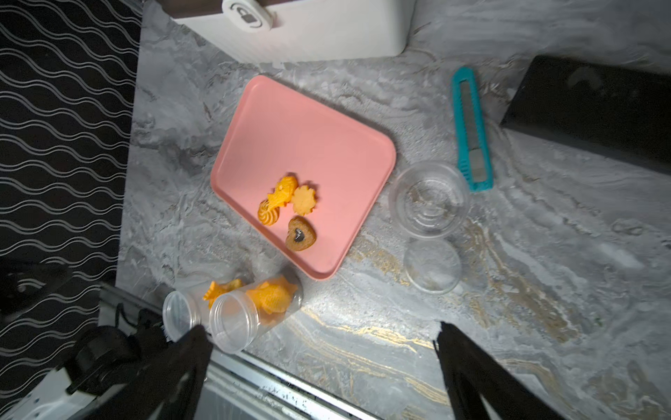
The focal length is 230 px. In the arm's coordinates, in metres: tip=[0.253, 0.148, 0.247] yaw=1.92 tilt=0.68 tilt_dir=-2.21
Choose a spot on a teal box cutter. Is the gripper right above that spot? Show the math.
Teal box cutter: at (472, 130)
Going straight down, the gripper lands at: (399, 263)
Gap right in the picture ≈ 0.087 m
Gap up in the picture ≈ 0.152 m
Picture right, in the arm's axes = (cos(yaw), sin(yaw)) = (cos(1.92), sin(1.92)) = (-0.342, 0.940)
Picture up, in the arm's axes = (-sin(yaw), cos(yaw)) = (-0.940, -0.342)
Move = gap right · picture right + gap up · picture up = 0.087 · (-0.342, 0.940) + 0.152 · (-0.940, -0.342) = (-0.173, 0.030) m
Goal = tip + move = (0.253, 0.148) + (-0.173, 0.030) = (0.080, 0.178) m
Distance to move = √((-0.173)² + 0.030²) = 0.176 m
Lined up (within 0.02 m)? 0.176 ≥ 0.02, so no
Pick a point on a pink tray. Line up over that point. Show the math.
Pink tray: at (290, 127)
Going straight down, the gripper lands at: (399, 263)
Gap right in the picture ≈ -0.173 m
Gap up in the picture ≈ 0.199 m
Picture right, in the arm's axes = (cos(yaw), sin(yaw)) = (cos(1.92), sin(1.92)) = (-0.342, 0.940)
Picture up, in the arm's axes = (-sin(yaw), cos(yaw)) = (-0.940, -0.342)
Move = gap right · picture right + gap up · picture up = -0.173 · (-0.342, 0.940) + 0.199 · (-0.940, -0.342) = (-0.128, -0.231) m
Goal = tip + move = (0.253, 0.148) + (-0.128, -0.231) = (0.125, -0.083) m
Distance to move = √((-0.128)² + (-0.231)²) = 0.264 m
Lined up already (within 0.02 m)? 0.264 ≥ 0.02, so no
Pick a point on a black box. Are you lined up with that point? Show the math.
Black box: at (588, 108)
Going straight down, the gripper lands at: (399, 263)
Gap right in the picture ≈ 0.180 m
Gap up in the picture ≈ 0.150 m
Picture right, in the arm's axes = (cos(yaw), sin(yaw)) = (cos(1.92), sin(1.92)) = (-0.342, 0.940)
Picture up, in the arm's axes = (-sin(yaw), cos(yaw)) = (-0.940, -0.342)
Move = gap right · picture right + gap up · picture up = 0.180 · (-0.342, 0.940) + 0.150 · (-0.940, -0.342) = (-0.203, 0.118) m
Goal = tip + move = (0.253, 0.148) + (-0.203, 0.118) = (0.050, 0.266) m
Distance to move = √((-0.203)² + 0.118²) = 0.235 m
Lined up (within 0.02 m)? 0.235 ≥ 0.02, so no
